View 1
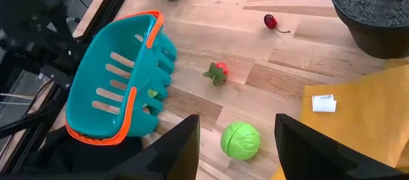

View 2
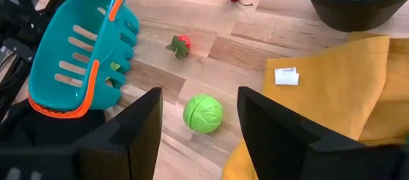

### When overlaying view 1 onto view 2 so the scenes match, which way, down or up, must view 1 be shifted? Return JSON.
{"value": "up"}

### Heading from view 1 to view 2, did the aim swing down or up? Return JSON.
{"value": "down"}

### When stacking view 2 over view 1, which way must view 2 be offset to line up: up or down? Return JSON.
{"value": "down"}

